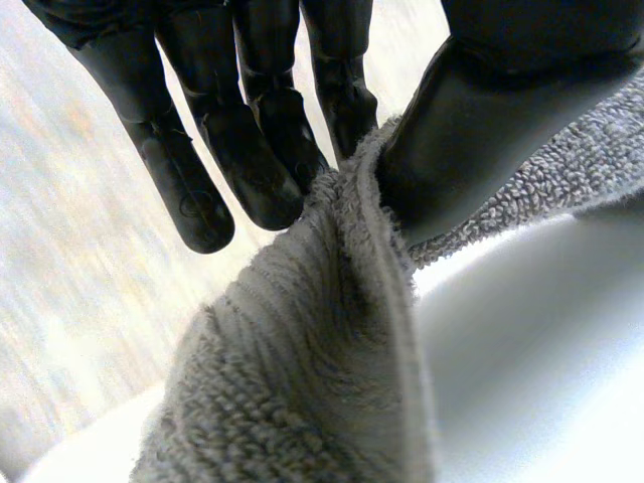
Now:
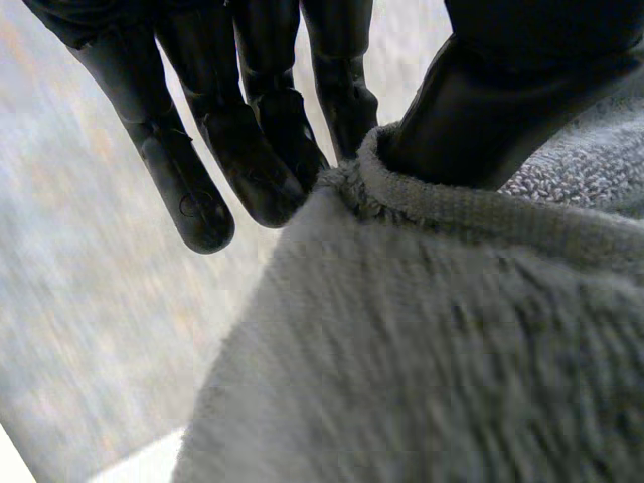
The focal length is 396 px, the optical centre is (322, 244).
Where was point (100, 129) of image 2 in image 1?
[22, 98]
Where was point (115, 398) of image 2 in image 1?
[69, 376]
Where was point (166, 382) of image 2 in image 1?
[122, 357]
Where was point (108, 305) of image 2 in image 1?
[52, 283]
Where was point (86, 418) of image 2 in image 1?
[40, 397]
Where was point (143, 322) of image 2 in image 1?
[91, 298]
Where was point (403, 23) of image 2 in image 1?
out of view
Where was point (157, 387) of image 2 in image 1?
[113, 363]
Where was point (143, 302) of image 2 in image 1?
[89, 278]
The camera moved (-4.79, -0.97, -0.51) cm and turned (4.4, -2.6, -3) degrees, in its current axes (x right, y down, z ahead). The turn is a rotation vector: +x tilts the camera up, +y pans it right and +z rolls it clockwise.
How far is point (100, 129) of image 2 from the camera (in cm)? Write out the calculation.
In image 1: (22, 98)
Lens distortion: small
Without the rotation = (22, 98) rotated by (-4.4, 2.6, 3) degrees = (63, 122)
Parallax in x = 63 − 100 = -37 px
Pixels from centre = 63 − 322 = -259 px
Depth = (focal length × move right − pixels from centre × move ahead) / parallax = (396 × (-4.79) − (-259) × (-0.51)) / (-37) = (-1896.84 − 132.09) / (-37) = -2028.93 / (-37) = 54.8 cm
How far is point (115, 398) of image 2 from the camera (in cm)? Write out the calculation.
In image 1: (69, 376)
Lens distortion: small
Without the rotation = (69, 376) rotated by (-4.4, 2.6, 3) degrees = (80, 393)
Parallax in x = 80 − 115 = -35 px
Pixels from centre = 80 − 322 = -242 px
Depth = (focal length × move right − pixels from centre × move ahead) / parallax = (396 × (-4.79) − (-242) × (-0.51)) / (-35) = (-1896.84 − 123.42) / (-35) = -2020.26 / (-35) = 57.7 cm
